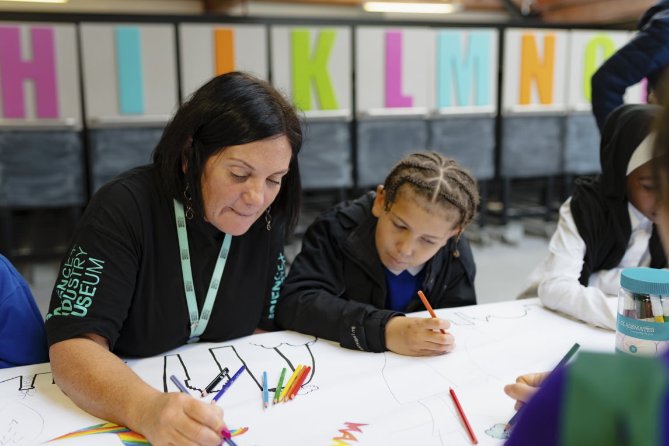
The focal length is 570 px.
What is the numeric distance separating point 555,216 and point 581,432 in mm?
5396

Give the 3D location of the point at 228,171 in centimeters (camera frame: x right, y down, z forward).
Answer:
(-20, -10, 105)

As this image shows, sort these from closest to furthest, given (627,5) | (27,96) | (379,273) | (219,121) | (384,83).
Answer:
(219,121), (379,273), (27,96), (384,83), (627,5)

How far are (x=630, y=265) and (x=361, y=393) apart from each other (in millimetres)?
1027

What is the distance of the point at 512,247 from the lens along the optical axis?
179 inches

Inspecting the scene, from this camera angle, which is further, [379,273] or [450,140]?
[450,140]

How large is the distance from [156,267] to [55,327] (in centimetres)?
22

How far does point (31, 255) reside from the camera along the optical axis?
3.77 meters

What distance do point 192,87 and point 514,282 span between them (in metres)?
2.59

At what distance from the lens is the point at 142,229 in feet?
3.51

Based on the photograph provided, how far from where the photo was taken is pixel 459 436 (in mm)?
824

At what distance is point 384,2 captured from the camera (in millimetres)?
6405

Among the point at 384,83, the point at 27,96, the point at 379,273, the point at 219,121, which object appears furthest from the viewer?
the point at 384,83

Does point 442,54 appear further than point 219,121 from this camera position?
Yes

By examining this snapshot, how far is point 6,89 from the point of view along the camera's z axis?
3.56 m

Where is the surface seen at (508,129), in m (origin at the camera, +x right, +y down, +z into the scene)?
(1.42, -0.77, 4.64)

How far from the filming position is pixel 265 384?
0.96 m

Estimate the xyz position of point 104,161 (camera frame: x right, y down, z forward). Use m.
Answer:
(-1.55, -0.41, 3.76)

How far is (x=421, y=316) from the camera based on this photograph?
4.12ft

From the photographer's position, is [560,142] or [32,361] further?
[560,142]

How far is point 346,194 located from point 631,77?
267 cm

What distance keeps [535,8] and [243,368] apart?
7.33m

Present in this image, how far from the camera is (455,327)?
125cm
